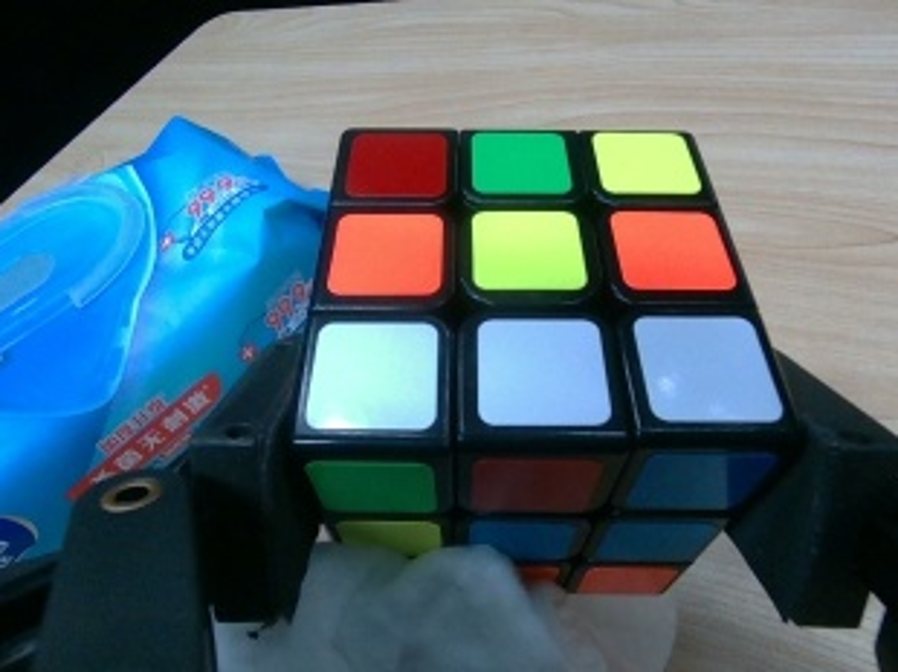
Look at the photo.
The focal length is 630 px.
Under the convention that brightness falls off with distance from the lens in a depth image, which object shows up more brightly, the wipes pack or the colour cube near (543, 415)? the colour cube
If the wrist camera were rolled a full turn about its viewing axis before the shot, which side of the wipes pack would the colour cube near (543, 415) appear on, left or right? right
If x-coordinates increased from the right edge toward the left edge, would the wipes pack have a higher x-coordinate than the colour cube near (543, 415)? yes
For a loop over y counting down from height-1 in top-left-origin pixel coordinates, which is reached first, the wipes pack or the colour cube near (543, 415)? the colour cube
